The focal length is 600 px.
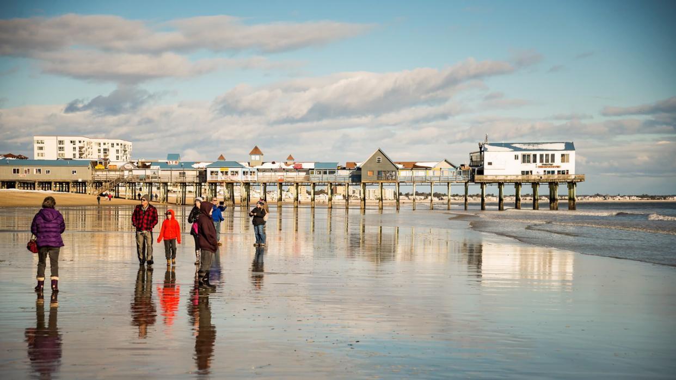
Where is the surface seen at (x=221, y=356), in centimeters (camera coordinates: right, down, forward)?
(-146, 209, 752)

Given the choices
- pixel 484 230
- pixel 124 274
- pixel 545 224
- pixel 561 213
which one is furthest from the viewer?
pixel 561 213

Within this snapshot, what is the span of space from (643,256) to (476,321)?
51.3 feet

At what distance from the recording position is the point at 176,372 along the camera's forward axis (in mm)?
6820

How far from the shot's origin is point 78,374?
665 cm

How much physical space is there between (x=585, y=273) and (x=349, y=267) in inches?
264

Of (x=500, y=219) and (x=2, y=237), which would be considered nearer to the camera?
(x=2, y=237)

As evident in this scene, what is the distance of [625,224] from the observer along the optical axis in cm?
4856

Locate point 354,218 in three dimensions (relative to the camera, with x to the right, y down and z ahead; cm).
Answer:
(144, 258, 5366)

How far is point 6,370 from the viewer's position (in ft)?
22.0

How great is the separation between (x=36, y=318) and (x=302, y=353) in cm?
453

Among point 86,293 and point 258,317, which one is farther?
point 86,293

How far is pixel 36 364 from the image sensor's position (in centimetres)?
697

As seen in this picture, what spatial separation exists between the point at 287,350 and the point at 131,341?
2.14 meters

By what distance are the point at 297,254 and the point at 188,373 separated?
13.8 metres

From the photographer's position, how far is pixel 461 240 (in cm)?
2880

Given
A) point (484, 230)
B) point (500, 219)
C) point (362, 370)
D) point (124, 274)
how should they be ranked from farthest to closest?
1. point (500, 219)
2. point (484, 230)
3. point (124, 274)
4. point (362, 370)

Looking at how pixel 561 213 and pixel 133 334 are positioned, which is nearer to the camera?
pixel 133 334

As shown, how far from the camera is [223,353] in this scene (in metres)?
7.65

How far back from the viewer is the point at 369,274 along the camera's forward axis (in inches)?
620

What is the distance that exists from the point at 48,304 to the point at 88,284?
239cm

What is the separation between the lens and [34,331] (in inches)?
336

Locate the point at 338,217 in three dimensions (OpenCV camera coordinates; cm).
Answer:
(8, 259, 5597)
